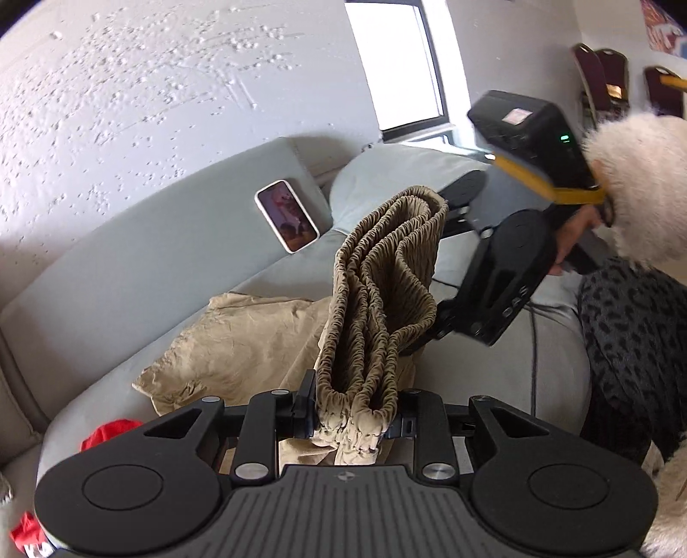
### How far off is the point at [130, 140] from whoever took this picture? Reply in plain English.
Its depth is about 56.5 cm.

### Compute the depth of the point at [323, 98] in camera coordinates. Reply in plain English.
Around 80.0 cm.

### From where this photo was taken, how far away is the point at [157, 119]? Reply in plain English.
I'd say 58.2 cm.

### Estimate how far the point at [323, 98] lies from the point at [157, 119] in the physical scene. Reply in plain English.
Close to 47.7 cm.

